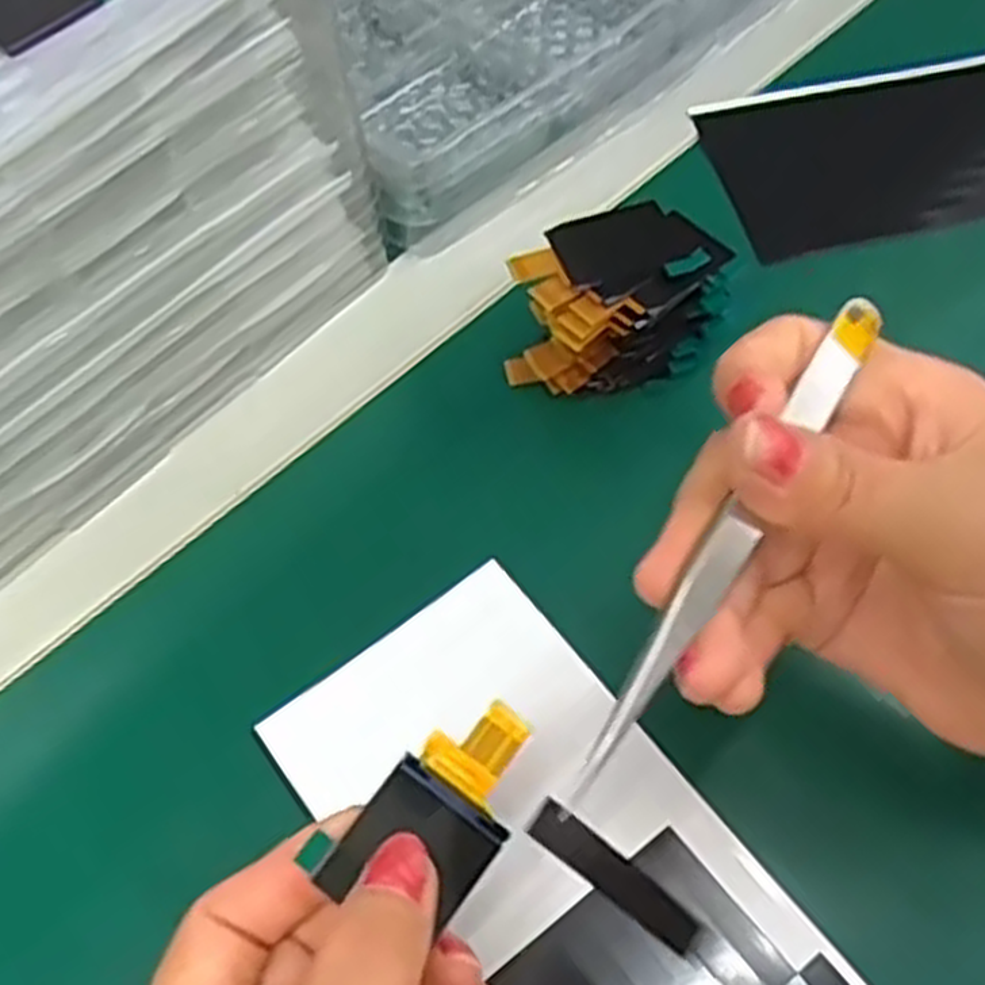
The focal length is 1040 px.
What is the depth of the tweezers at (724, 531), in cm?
21.2
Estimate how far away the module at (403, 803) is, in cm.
21.6
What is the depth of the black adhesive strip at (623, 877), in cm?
19.3
